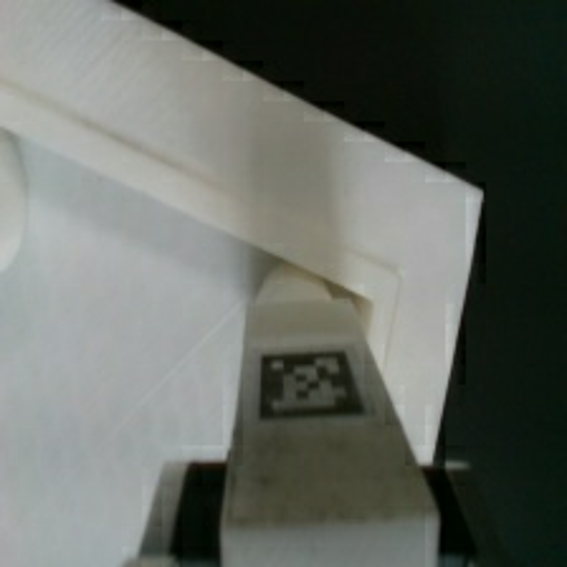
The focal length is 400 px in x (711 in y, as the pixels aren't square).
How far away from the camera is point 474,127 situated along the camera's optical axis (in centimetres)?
14.7

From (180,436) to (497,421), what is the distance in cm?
12.5

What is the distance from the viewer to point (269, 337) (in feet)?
0.29

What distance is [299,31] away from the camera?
0.14 metres

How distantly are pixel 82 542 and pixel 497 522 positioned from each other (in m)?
0.17

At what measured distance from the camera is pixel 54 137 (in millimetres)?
116

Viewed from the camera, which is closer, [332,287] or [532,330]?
[332,287]

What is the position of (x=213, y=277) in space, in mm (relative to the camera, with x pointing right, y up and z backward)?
(-27, 0, -148)

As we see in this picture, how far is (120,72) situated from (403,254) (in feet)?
0.29

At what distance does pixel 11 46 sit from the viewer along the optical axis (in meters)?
0.11

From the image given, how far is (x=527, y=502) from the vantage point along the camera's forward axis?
0.542 feet

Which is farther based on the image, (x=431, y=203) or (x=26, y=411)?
(x=26, y=411)

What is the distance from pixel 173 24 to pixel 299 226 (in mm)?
61

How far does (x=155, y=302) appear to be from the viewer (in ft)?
0.48

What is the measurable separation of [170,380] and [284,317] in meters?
0.07

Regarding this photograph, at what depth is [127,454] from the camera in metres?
0.15

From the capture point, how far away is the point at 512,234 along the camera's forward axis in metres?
0.15

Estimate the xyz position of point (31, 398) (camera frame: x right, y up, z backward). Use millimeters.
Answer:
(-96, -25, -150)

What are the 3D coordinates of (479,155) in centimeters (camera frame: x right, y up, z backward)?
(7.1, 2.6, -14.8)

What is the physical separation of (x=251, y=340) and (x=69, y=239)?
90 millimetres

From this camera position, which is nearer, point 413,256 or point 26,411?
point 413,256
